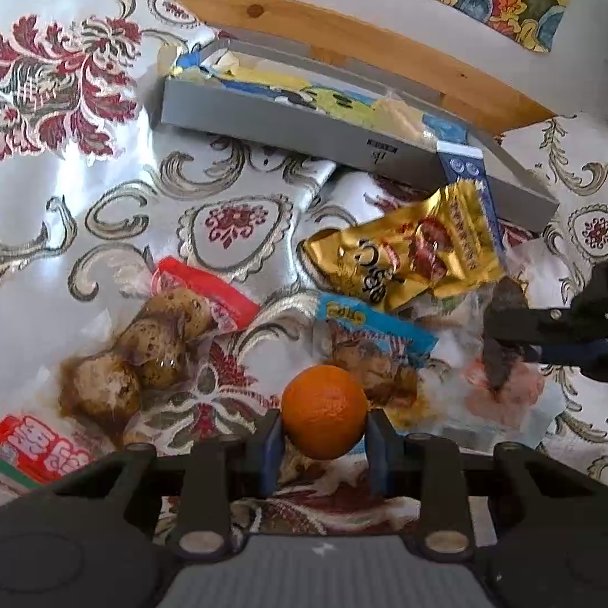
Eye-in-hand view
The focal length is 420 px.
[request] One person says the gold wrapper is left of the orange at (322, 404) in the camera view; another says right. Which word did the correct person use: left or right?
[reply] Right.
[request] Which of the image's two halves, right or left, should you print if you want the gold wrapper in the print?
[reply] Right.
